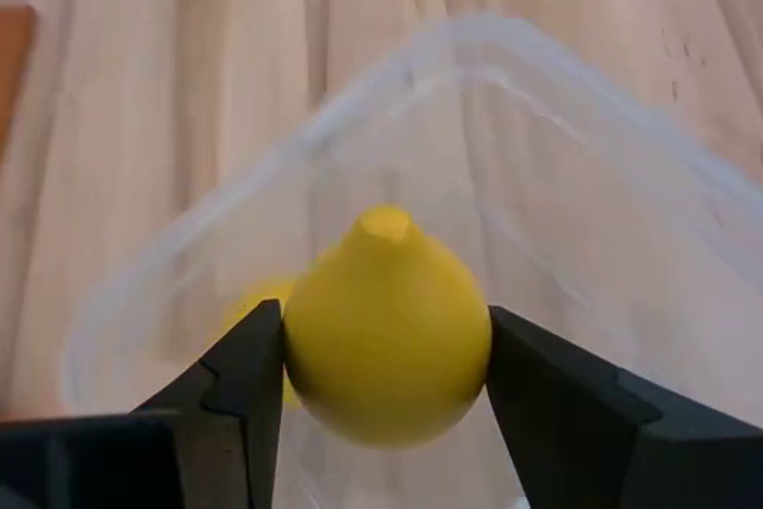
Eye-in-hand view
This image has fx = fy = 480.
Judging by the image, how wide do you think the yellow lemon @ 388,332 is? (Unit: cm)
4.0cm

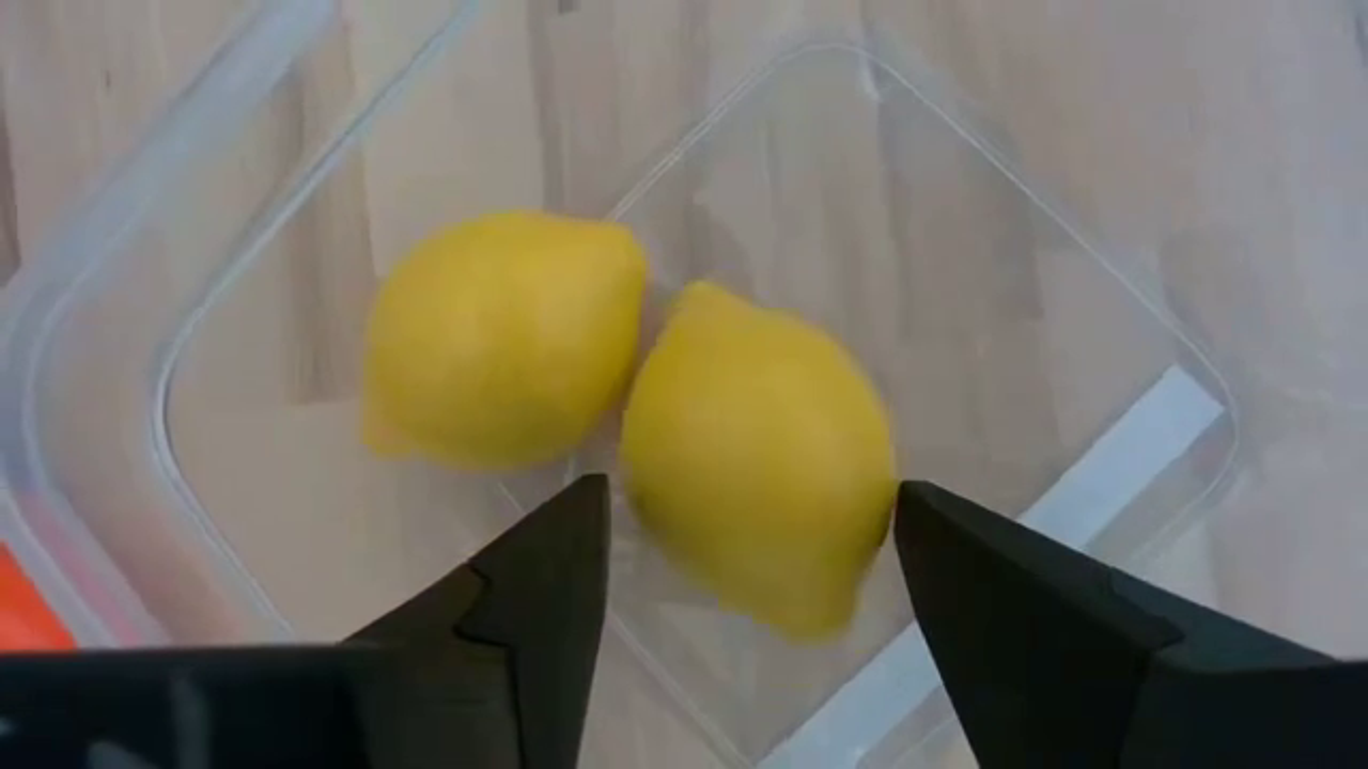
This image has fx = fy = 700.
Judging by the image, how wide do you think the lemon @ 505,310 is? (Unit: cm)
4.5cm

